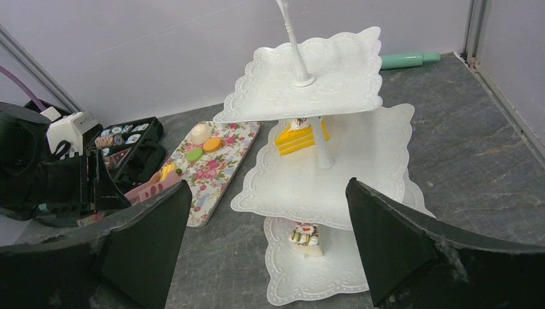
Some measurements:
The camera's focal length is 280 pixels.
1. How far do you reckon the cream cake seen at (303, 236) is from the yellow cake seen at (297, 136)? (Unit: cm)
14.2
2. Estimate how far point (132, 284) lies from the white three-tier stand seen at (335, 71) in the physical scene. (Unit: cm)
25.2
3. What's the depth to the white three-tier stand seen at (335, 71)? (Unit: cm)
27.7
